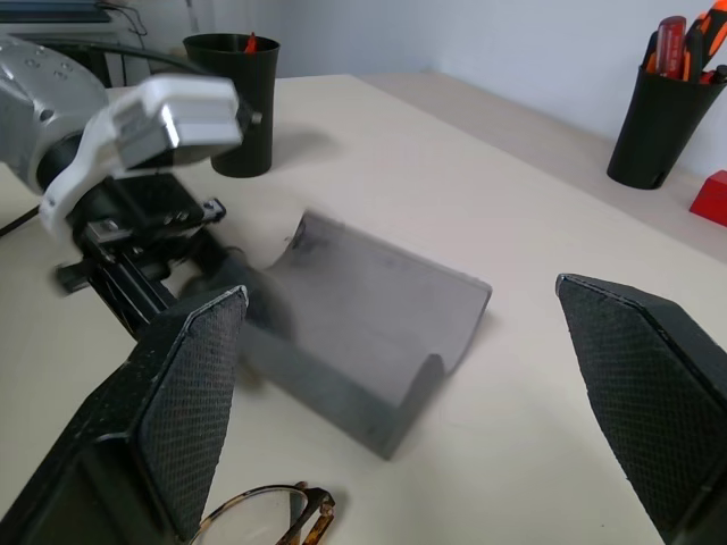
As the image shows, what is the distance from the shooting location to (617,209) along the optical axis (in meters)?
0.452

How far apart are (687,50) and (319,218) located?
408mm

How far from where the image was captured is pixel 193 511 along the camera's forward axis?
0.228ft

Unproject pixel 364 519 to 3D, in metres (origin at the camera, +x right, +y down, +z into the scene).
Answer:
(0.003, 0.105, 0.189)

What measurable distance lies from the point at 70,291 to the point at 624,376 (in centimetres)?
22.8

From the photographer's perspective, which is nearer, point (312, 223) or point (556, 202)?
point (312, 223)

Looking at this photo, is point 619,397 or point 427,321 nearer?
point 619,397

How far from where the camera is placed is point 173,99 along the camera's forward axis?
0.528 ft

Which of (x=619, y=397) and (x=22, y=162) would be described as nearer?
(x=619, y=397)

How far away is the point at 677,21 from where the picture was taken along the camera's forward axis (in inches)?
17.53

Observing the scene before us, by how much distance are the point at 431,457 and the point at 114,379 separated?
18.2 centimetres

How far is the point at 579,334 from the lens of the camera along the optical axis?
92mm

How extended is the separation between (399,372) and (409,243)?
13.2 centimetres

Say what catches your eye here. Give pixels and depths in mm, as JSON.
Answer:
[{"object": "case", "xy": [376, 328], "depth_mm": 280}]

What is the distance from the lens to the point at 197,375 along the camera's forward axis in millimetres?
73

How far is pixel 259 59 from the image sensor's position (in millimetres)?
384

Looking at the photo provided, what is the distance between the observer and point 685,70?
44.5 centimetres

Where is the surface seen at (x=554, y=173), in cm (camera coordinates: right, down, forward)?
(22.7, -11.4, 51.6)
